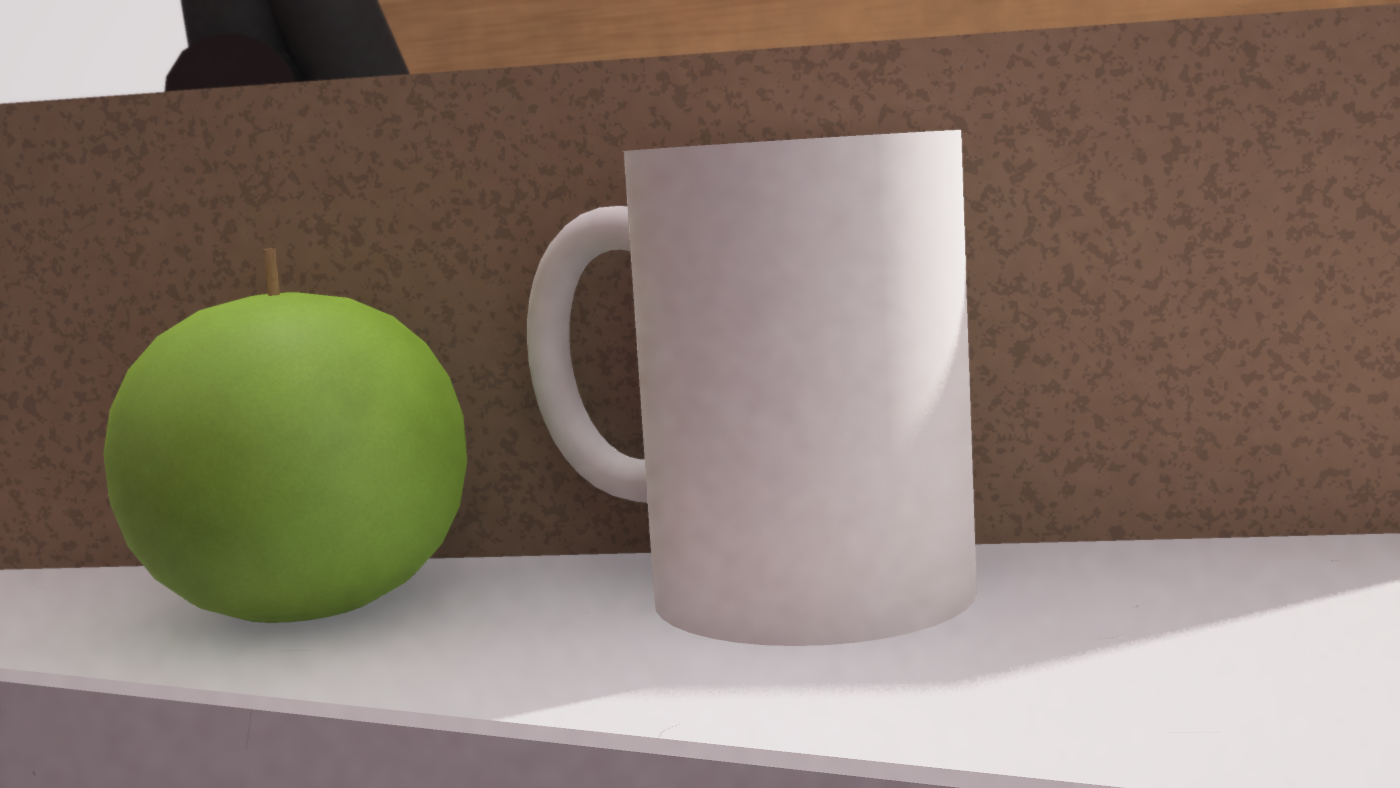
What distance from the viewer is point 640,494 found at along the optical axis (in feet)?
1.139

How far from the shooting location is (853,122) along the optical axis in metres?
0.354

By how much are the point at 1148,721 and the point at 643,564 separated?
14.6 centimetres

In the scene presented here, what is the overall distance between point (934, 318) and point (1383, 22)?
0.425 feet

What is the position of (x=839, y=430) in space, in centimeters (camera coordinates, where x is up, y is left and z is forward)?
(-0.7, -2.7, 29.2)

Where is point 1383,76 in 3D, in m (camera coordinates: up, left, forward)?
(0.070, -0.152, 0.337)

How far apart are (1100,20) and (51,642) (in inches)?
29.96

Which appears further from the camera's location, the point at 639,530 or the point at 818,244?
the point at 639,530

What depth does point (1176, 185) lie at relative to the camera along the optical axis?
0.347 m

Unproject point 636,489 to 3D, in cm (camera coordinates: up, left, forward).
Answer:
(-2.2, 1.4, 34.7)

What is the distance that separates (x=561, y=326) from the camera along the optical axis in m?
0.355

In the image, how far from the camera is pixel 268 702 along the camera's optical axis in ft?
0.946

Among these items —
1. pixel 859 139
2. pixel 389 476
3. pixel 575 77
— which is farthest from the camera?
pixel 575 77

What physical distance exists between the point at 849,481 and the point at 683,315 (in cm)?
4.6

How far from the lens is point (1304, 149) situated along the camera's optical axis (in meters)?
0.342

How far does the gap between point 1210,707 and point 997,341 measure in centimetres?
12.3

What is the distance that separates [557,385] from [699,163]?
84 millimetres

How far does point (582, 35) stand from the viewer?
3.490 ft

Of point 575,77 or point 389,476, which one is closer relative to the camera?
point 389,476

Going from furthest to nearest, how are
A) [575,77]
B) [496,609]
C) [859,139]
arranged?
[575,77]
[496,609]
[859,139]

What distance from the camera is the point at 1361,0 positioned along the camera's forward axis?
2.846ft

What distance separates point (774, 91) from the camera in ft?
1.165
